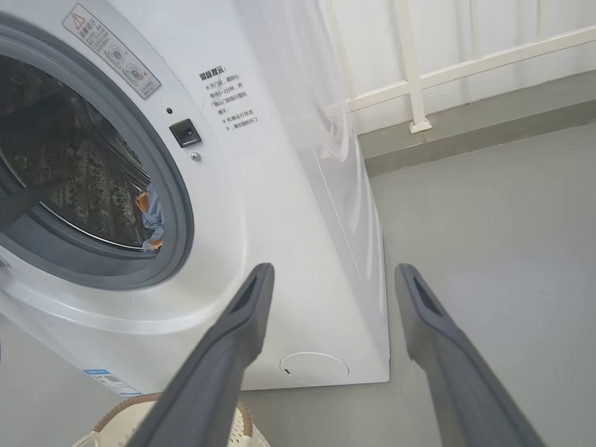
depth order the surface at (x=76, y=33) vs the surface at (x=355, y=315) - farther: the surface at (x=355, y=315)
the surface at (x=469, y=295) z-depth: 50.4 centimetres
camera-to-surface at (x=263, y=239) distance: 29.5 centimetres
the surface at (x=438, y=153) range from camera: 83.7 centimetres
the surface at (x=497, y=179) depth value: 69.2 centimetres
the surface at (x=206, y=144) z distance from camera: 26.6 centimetres
